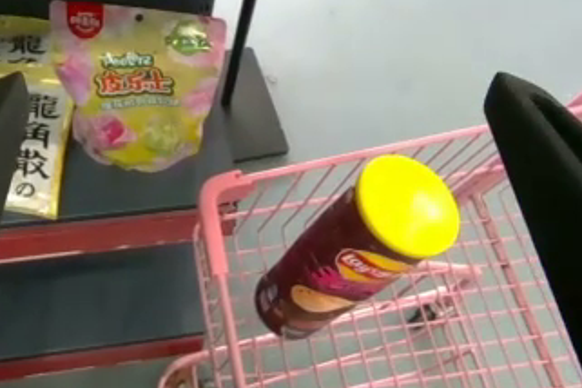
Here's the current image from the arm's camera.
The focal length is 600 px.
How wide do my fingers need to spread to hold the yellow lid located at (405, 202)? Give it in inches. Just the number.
3
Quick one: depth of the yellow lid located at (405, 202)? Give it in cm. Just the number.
37
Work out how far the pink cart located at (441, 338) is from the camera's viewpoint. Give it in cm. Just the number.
112
